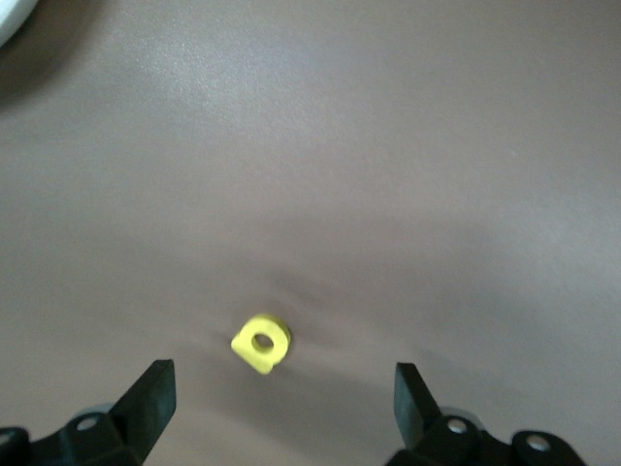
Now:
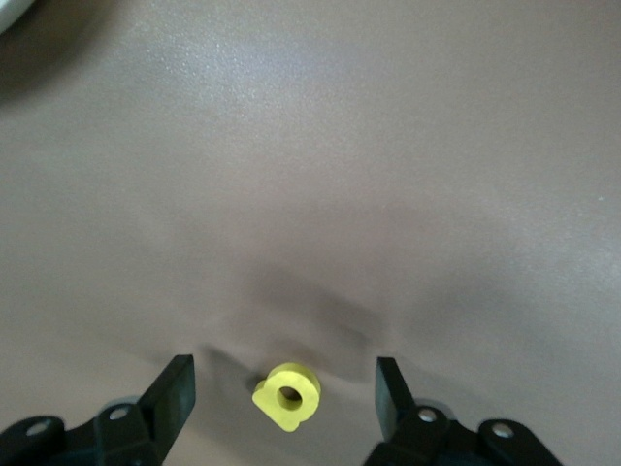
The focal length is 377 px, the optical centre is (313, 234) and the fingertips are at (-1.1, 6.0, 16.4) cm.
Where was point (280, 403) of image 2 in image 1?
[255, 348]
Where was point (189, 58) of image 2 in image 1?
[160, 57]
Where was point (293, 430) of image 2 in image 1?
[268, 373]
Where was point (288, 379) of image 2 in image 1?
[261, 326]
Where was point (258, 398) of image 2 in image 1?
[236, 345]
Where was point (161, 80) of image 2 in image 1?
[138, 77]
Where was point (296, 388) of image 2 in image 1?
[268, 334]
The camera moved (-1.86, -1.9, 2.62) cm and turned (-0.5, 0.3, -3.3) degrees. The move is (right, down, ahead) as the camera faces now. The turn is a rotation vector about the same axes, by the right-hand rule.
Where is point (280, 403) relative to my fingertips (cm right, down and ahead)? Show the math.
Same point in image 1: (255, 348)
Lens distortion: small
Without the rotation = (255, 348) rotated by (0.5, -0.3, 3.3) degrees = (247, 341)
Disparity in y = 341 - 403 = -62 px
Pixels from centre = 341 - 234 = 107 px
Depth = (focal length * move down - pixels from centre * move ahead) / disparity = (377 * (-1.9) - 107 * 2.62) / (-62) = (-716.3 - 280.34) / (-62) = -996.64 / (-62) = 16.1 cm
Right of the camera = (x - centre x) * depth / focal length = (280 - 313) * 16.1 / 377 = -1.4 cm
Down from the camera = (y - centre y) * depth / focal length = (403 - 234) * 16.1 / 377 = 7.2 cm
Offset = (right, down, depth) - fingertips = (-1.4, 7.2, 16.1) - (-1.1, 6.0, 16.4) = (-0.3, 1.2, -0.3) cm
Between the fingers? maybe
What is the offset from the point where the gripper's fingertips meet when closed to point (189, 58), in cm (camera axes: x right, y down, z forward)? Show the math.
Same point in image 1: (160, 57)
Lens distortion: small
Without the rotation = (160, 57) rotated by (0.5, -0.3, 3.3) degrees = (168, 44)
Disparity in x = 168 - 189 = -21 px
Pixels from centre = 168 - 313 = -145 px
Depth = (focal length * move right - pixels from centre * move ahead) / disparity = (377 * (-1.86) - (-145) * 2.62) / (-21) = (-701.22 - (-379.9)) / (-21) = -321.32 / (-21) = 15.3 cm
Right of the camera = (x - centre x) * depth / focal length = (189 - 313) * 15.3 / 377 = -5.0 cm
Down from the camera = (y - centre y) * depth / focal length = (58 - 234) * 15.3 / 377 = -7.1 cm
Offset = (right, down, depth) - fingertips = (-5.0, -7.1, 15.3) - (-1.1, 6.0, 16.4) = (-3.9, -13.1, -1.1) cm
Between the fingers? no
